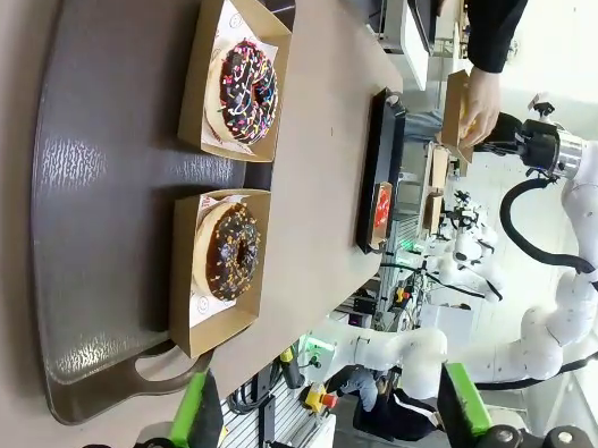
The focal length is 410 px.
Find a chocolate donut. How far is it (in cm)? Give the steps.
Pixel: (226, 238)
Endpoints: (223, 300), (229, 203)
Size in pixels = √((229 − 223)² + (300 − 203)²) = 97 px
Real size ≈ 9.0 cm
Distance from the camera = focal length × real size ÷ size in pixels = 410 × 9.0 ÷ 97 = 38.0 cm
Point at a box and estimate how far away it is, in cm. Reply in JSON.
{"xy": [193, 128], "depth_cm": 30.1}
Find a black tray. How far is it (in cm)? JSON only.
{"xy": [112, 167], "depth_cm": 25.8}
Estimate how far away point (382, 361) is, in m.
1.104
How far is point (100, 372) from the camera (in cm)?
26.8
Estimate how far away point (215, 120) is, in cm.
31.4
